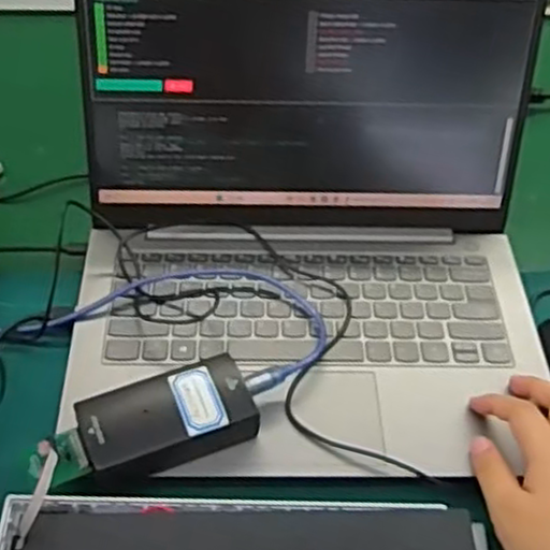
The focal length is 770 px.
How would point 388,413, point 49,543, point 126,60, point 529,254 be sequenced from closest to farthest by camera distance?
point 49,543, point 388,413, point 126,60, point 529,254

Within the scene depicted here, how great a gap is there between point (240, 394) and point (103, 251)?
0.614 ft

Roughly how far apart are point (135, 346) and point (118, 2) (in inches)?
9.22

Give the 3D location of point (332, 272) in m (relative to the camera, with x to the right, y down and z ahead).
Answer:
(0.043, -0.001, 0.582)

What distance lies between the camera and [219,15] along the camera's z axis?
0.95 m

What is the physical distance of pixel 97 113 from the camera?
0.57m

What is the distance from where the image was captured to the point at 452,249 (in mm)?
610

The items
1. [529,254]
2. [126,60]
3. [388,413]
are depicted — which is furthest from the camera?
[529,254]

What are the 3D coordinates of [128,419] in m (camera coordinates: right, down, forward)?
(-0.087, 0.086, 0.452)

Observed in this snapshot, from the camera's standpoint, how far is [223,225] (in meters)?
0.60

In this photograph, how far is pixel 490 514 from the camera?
43.7 centimetres

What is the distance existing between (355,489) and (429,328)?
0.471 feet

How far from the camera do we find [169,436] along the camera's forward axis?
0.45m

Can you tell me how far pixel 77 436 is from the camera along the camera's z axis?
0.46 metres

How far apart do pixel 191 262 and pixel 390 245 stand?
155mm

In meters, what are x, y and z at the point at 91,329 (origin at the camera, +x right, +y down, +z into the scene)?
(-0.128, 0.038, 0.536)

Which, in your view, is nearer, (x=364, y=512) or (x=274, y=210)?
(x=364, y=512)

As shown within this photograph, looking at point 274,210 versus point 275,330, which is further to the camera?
point 274,210

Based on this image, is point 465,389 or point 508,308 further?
point 508,308

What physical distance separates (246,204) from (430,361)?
0.19m

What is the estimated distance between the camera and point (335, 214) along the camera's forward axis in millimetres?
611

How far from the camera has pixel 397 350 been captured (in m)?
0.54

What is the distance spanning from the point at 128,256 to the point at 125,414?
0.477ft
